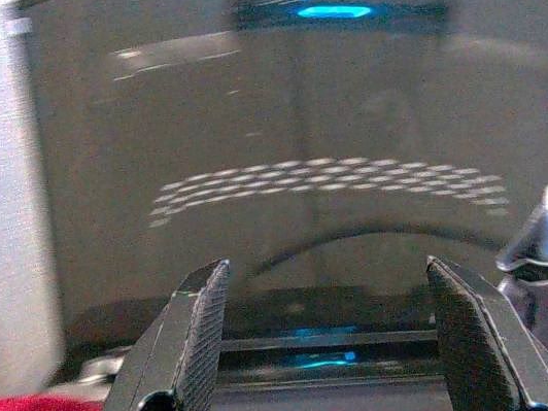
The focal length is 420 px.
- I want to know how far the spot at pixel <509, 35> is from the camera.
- 31.2 centimetres
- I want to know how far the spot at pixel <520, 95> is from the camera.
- 32.0 centimetres
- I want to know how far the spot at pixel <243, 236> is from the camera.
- 32.3 centimetres
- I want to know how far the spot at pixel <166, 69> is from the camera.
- 30.0 centimetres
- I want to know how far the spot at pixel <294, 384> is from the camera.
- 34.3 centimetres
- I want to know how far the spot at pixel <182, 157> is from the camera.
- 30.9 centimetres
